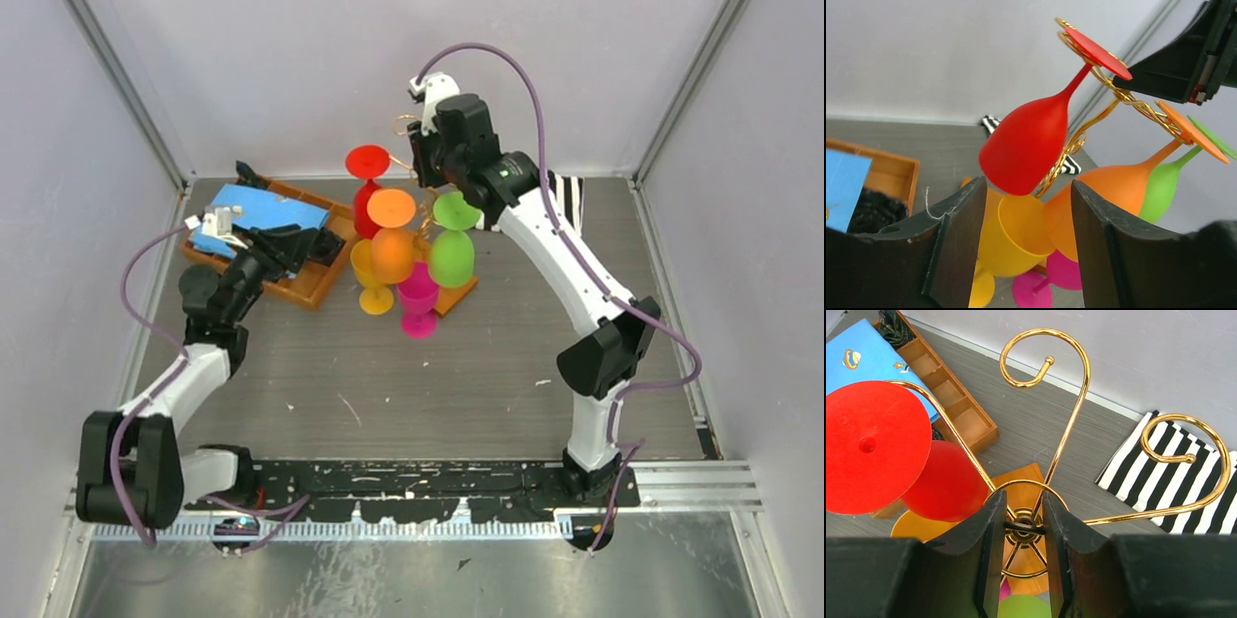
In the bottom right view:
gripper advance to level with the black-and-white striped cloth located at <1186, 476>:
210mm
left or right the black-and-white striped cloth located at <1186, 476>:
Right
